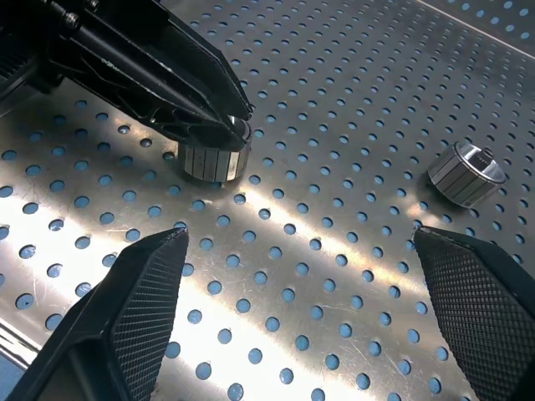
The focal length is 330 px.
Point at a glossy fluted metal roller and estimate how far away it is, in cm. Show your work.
Pixel: (465, 173)
Endpoints: (443, 194), (491, 151)
Span in pixels = √((491 - 443)² + (194 - 151)²) = 64 px
True span ≈ 3.7 cm
Distance from the camera = focal length · true span / span in pixels = 330 · 3.7 / 64 = 19.1 cm
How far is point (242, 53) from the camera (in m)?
0.247
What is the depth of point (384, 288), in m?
0.171
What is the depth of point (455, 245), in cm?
8.2
